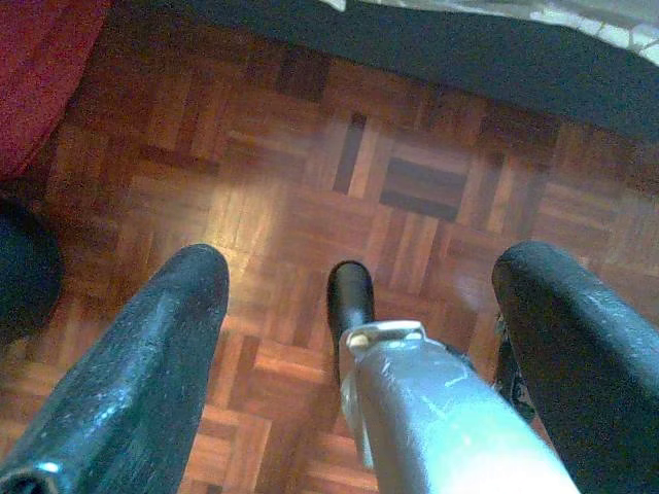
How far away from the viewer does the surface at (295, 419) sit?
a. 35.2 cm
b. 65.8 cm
b. 65.8 cm
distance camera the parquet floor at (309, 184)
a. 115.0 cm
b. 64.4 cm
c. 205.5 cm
b. 64.4 cm
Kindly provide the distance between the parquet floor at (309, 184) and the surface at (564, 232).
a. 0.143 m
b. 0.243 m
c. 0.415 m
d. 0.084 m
c. 0.415 m
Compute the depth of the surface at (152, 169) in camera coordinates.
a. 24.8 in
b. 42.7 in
a. 24.8 in
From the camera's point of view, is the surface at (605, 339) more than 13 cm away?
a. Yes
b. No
b. No
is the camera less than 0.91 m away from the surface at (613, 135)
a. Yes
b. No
a. Yes
